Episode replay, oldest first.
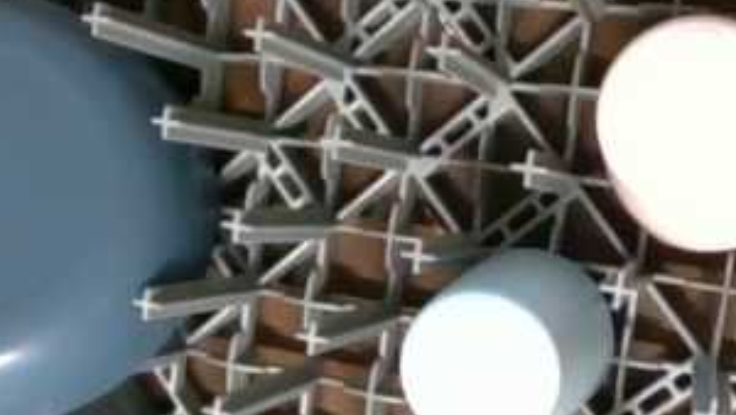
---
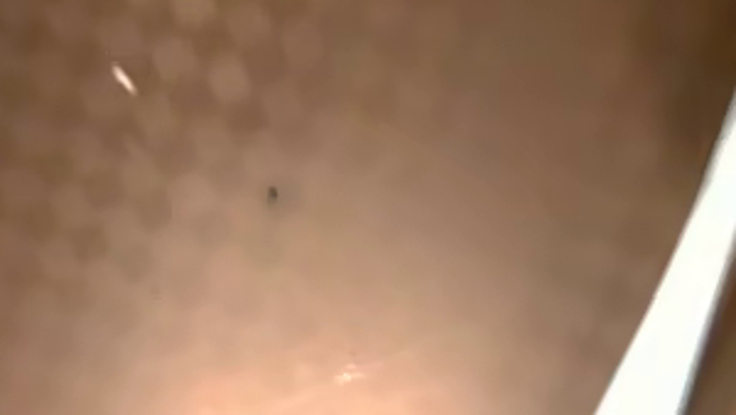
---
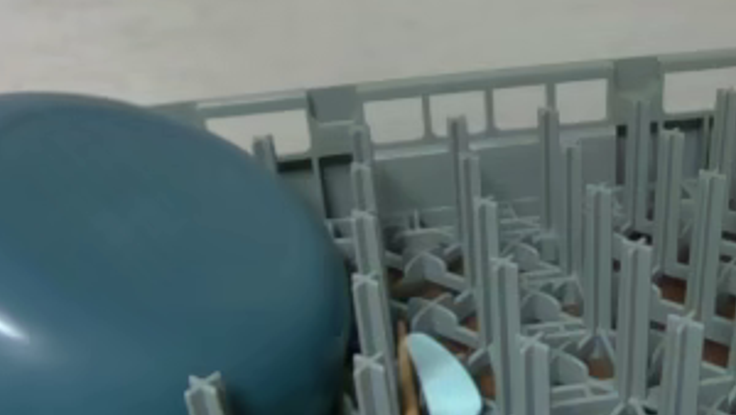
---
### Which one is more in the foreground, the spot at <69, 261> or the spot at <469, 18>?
The spot at <69, 261>.

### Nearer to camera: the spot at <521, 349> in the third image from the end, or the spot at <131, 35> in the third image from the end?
The spot at <521, 349> in the third image from the end.

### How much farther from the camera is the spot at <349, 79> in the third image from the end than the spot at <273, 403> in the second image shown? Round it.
14 centimetres.

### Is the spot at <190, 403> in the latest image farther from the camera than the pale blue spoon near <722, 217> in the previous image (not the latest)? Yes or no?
Yes.

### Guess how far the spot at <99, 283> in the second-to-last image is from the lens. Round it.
25 centimetres.

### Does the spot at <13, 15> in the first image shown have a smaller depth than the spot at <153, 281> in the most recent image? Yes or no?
No.

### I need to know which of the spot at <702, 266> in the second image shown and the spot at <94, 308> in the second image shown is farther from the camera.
The spot at <94, 308> in the second image shown.

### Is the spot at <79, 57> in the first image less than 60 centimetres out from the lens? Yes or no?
Yes.

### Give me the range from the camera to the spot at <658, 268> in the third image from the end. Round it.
33 centimetres.

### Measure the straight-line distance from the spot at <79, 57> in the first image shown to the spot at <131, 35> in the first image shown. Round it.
2 centimetres.

